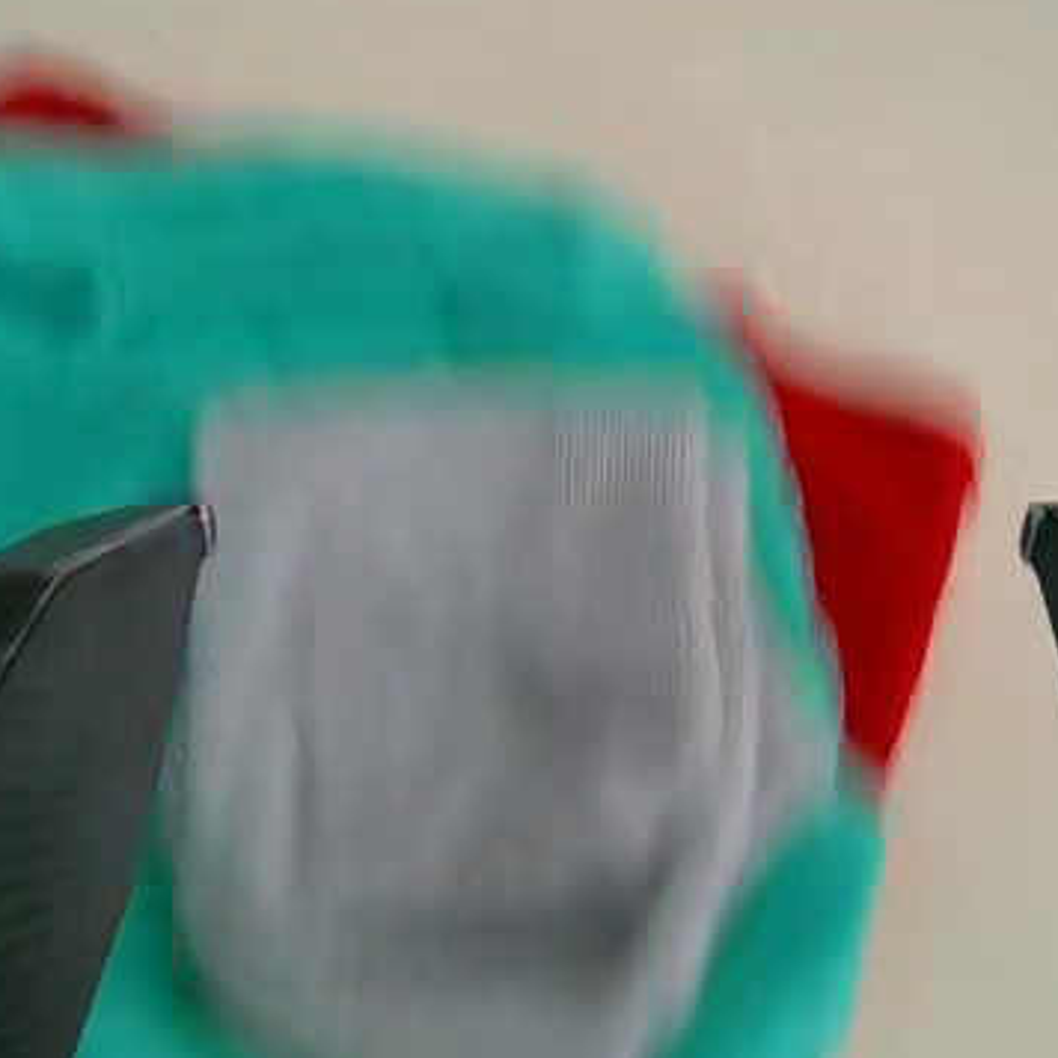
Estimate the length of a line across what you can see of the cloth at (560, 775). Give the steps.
True size ≈ 10.6 cm
Edges: (183, 761), (828, 785)
Apparent size = √((828 - 183)² + (785 - 761)²) = 645 px
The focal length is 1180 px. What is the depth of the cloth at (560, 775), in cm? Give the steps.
Distance = focal length · true size / apparent size = 1180 · 10.6 / 645 = 19.4 cm
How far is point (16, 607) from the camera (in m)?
0.071
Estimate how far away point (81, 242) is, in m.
0.228
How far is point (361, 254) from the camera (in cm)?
24.3
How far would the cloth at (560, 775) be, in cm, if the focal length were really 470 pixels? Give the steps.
Distance = focal length · true size / apparent size = 470 · 10.6 / 645 = 7.7 cm
